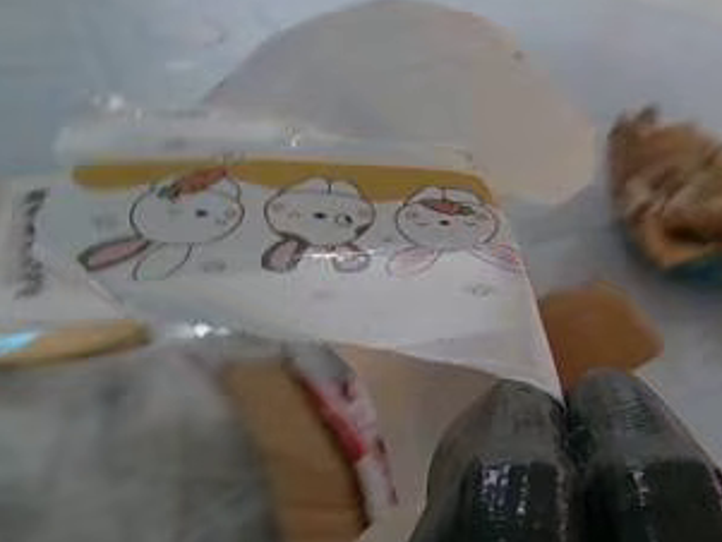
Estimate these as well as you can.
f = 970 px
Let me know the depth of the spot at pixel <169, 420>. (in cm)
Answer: Roughly 27 centimeters
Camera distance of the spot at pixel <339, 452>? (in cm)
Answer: Roughly 24 centimeters
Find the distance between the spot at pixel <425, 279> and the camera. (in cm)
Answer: Roughly 12 centimeters
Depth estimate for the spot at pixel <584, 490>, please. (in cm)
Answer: Roughly 7 centimeters
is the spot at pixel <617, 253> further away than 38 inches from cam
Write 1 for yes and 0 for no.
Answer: 0
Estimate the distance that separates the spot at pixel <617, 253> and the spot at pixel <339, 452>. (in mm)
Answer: Roughly 227 millimeters
